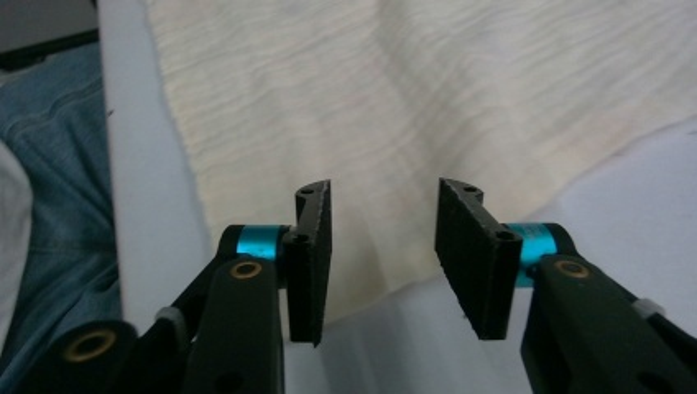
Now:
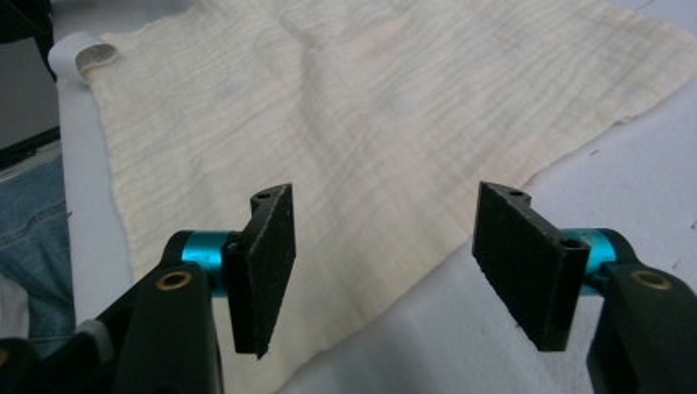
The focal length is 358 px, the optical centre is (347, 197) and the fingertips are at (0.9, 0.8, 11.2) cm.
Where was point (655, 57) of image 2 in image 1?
out of view
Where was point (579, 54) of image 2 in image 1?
[693, 21]
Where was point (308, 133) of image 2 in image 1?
[388, 64]
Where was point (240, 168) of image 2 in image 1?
[311, 89]
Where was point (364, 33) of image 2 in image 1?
out of view
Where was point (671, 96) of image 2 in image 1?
out of view
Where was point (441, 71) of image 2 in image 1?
[535, 18]
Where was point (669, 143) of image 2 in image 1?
out of view
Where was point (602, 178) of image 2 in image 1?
out of view
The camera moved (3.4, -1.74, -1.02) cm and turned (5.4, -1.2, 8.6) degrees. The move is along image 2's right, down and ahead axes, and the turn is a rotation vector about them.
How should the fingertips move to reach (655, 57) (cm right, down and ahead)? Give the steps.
Same point in image 1: out of view, so can't triangulate
Depth ≈ 17.6 cm
Right of the camera ≈ 15.3 cm
Down from the camera ≈ -7.0 cm
From the fingertips = (right, down, depth) - fingertips = (15.3, -7.0, 17.6) - (0.9, 0.8, 11.2) = (14.4, -7.8, 6.4) cm
Between the fingers? no
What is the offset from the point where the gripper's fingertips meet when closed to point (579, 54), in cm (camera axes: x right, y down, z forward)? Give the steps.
Same point in image 1: (693, 21)
Lens distortion: small
Without the rotation = (693, 21) rotated by (-5.4, 1.2, -8.6) degrees = (664, 10)
Disparity in x = 664 - 579 = 85 px
Pixels from centre = 664 - 347 = 317 px
Depth = (focal length × move right - pixels from centre × move ahead) / disparity = (358 × 3.4 - 317 × (-1.02)) / 85 = (1217.2 - (-323.34)) / 85 = 1540.54 / 85 = 18.1 cm
Right of the camera ≈ 11.9 cm
Down from the camera ≈ -7.3 cm
From the fingertips = (right, down, depth) - fingertips = (11.9, -7.3, 18.1) - (0.9, 0.8, 11.2) = (11.0, -8.1, 6.9) cm
Between the fingers? no
